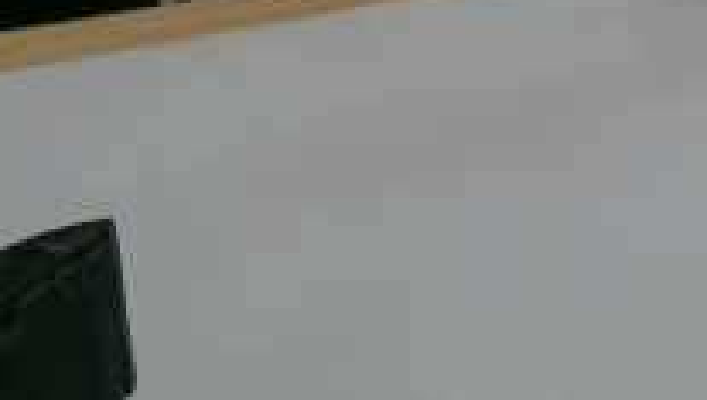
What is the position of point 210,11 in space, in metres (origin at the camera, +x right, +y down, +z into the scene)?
(-0.089, -0.118, 0.482)

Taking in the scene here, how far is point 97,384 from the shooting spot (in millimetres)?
84

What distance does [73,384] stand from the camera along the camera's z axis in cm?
7.9

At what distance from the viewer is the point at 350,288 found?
0.256 m

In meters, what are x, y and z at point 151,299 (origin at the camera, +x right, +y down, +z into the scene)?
(-0.067, 0.034, 0.257)

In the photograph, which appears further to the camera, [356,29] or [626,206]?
[356,29]

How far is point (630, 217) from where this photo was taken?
0.280 meters

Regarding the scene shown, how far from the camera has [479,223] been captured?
0.922 ft

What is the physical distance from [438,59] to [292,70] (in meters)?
0.076

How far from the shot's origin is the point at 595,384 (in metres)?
0.219

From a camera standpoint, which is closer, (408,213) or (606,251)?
(606,251)

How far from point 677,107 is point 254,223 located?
207mm

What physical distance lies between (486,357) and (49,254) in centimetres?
17.2

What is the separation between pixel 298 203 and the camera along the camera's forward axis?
0.969 feet

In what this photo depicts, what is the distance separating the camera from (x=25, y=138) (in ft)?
1.109

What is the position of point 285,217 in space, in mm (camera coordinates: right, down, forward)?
(-25, 7, 288)

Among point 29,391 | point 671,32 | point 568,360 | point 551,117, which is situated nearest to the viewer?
point 29,391

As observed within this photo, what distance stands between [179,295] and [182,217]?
43mm

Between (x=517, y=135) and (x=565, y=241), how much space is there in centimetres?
7.3

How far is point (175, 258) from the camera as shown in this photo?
0.273 metres

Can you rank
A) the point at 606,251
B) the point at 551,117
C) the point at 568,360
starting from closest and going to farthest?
the point at 568,360 → the point at 606,251 → the point at 551,117

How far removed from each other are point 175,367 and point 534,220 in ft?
0.460

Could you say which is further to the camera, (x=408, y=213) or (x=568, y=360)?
(x=408, y=213)
